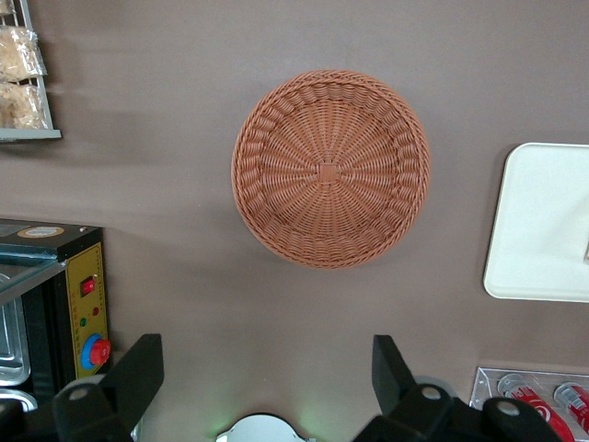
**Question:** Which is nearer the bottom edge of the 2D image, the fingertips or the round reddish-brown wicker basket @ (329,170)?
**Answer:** the fingertips

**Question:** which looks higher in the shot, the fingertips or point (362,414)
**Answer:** the fingertips

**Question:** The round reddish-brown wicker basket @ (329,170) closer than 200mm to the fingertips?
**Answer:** no

